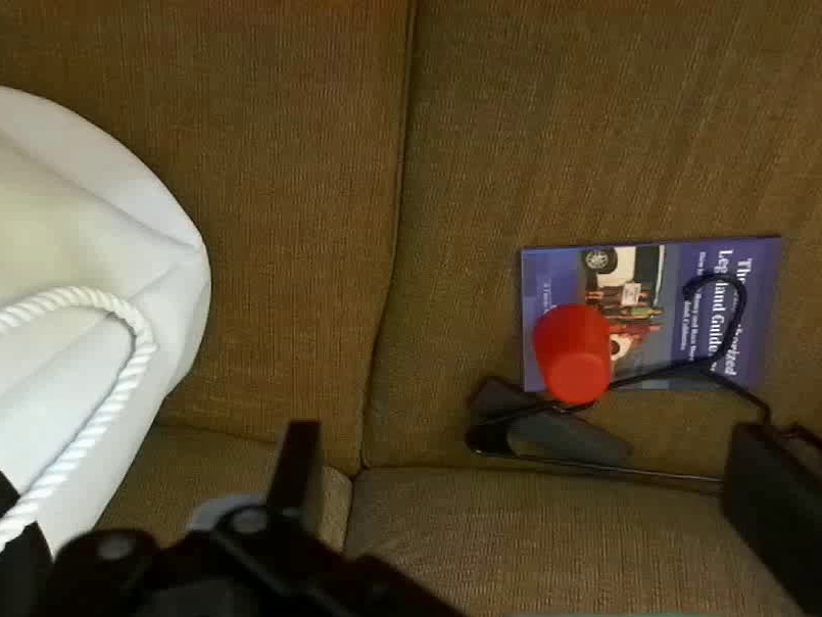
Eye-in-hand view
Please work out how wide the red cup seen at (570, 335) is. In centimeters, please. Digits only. 7.0
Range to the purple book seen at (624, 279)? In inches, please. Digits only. 27.9
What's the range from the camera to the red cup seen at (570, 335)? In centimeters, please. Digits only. 69.0
